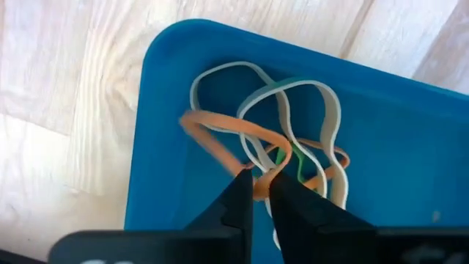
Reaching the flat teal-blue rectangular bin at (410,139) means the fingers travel 102 mm right, 0 mm up and 45 mm forward.
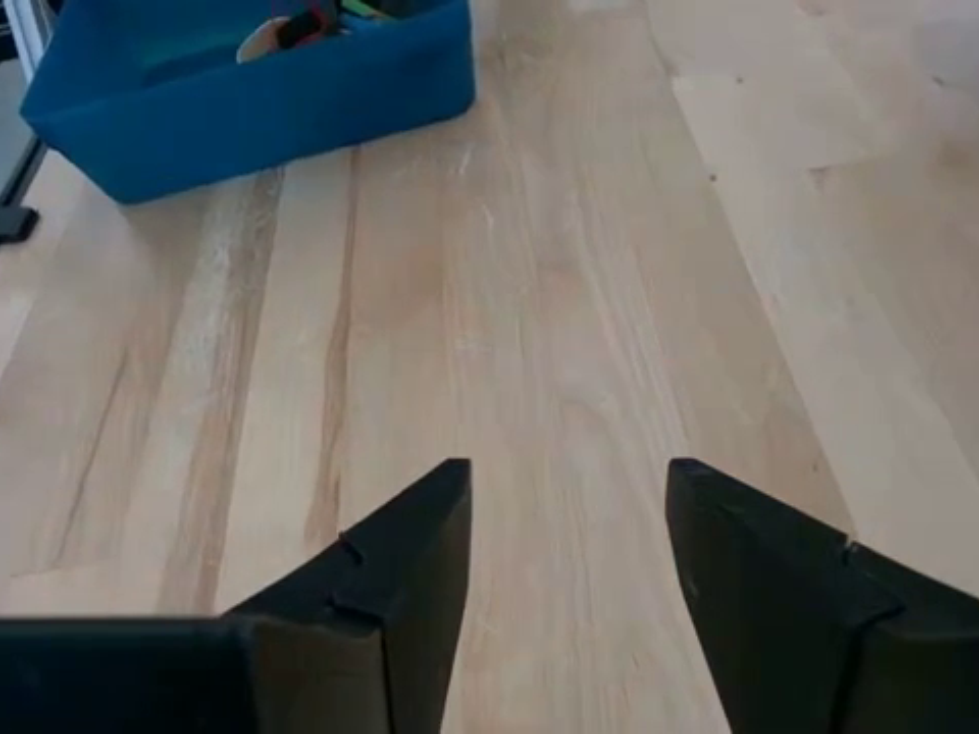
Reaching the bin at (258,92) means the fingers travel 143 mm left, 72 mm up and 287 mm forward.
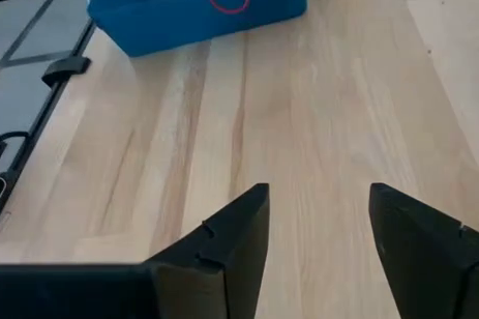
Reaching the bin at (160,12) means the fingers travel 149 mm left, 56 mm up and 296 mm forward.
